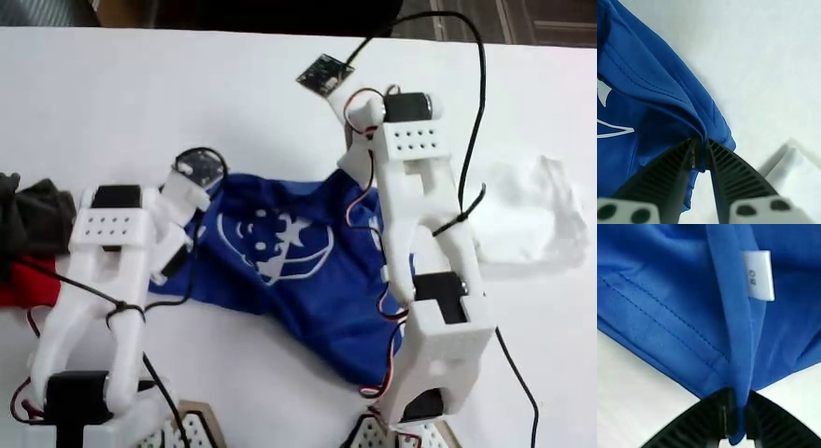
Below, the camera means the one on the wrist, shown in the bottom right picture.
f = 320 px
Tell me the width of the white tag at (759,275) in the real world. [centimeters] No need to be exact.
approx. 1 cm
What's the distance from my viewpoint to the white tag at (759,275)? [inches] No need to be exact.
approx. 5 in
